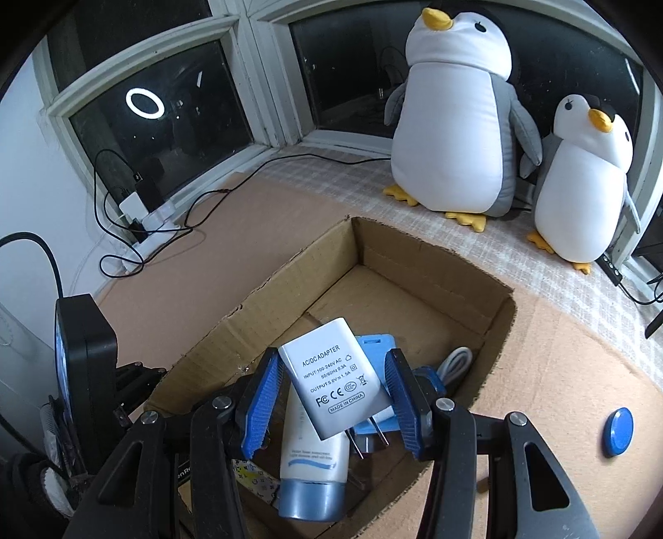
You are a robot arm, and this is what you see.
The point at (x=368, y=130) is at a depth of 451 millimeters.
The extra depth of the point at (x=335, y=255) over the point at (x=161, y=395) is 81 millimeters.
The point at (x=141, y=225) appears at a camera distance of 354 millimeters.
